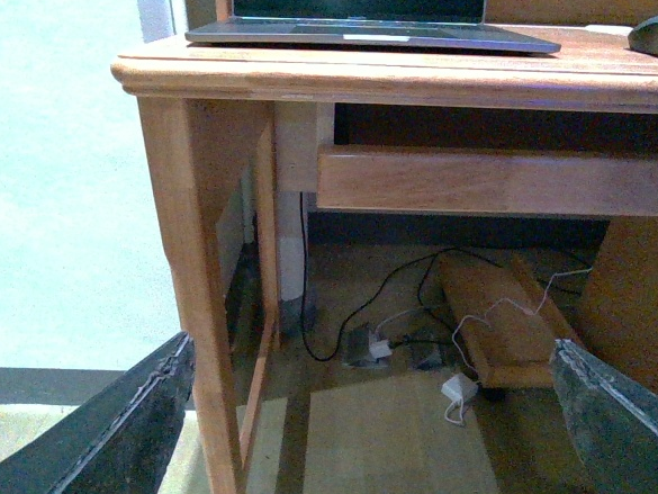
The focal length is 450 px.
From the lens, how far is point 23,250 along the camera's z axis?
2.322ft

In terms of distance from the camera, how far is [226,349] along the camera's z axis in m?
0.480

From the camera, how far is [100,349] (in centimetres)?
80.7

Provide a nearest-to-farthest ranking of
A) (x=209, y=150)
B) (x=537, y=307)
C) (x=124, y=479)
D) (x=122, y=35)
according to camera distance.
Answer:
1. (x=124, y=479)
2. (x=209, y=150)
3. (x=122, y=35)
4. (x=537, y=307)

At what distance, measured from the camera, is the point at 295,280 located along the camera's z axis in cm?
103.8

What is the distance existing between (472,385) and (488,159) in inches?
29.59

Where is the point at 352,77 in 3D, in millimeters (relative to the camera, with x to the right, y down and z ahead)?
(16, -112, 298)

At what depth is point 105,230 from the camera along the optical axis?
0.693 m

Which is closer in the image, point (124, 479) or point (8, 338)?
point (124, 479)

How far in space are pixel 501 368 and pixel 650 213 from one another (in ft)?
2.189

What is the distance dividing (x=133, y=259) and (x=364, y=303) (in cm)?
65.8

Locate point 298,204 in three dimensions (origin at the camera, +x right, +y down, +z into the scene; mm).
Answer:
(-63, -88, 937)

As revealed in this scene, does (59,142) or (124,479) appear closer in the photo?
(124,479)

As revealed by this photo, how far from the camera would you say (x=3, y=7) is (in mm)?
551

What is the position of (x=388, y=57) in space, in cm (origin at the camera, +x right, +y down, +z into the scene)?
(4.3, -13.6, 32.7)

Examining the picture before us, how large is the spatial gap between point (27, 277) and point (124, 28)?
0.434 m

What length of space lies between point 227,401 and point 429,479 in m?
0.491

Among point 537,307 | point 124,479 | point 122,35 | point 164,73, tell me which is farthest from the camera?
point 537,307

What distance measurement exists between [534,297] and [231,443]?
0.929 m

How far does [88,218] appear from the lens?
0.683m

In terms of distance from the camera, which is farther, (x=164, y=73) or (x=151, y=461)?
(x=164, y=73)

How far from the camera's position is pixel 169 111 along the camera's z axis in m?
0.322

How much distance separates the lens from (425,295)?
49.31 inches
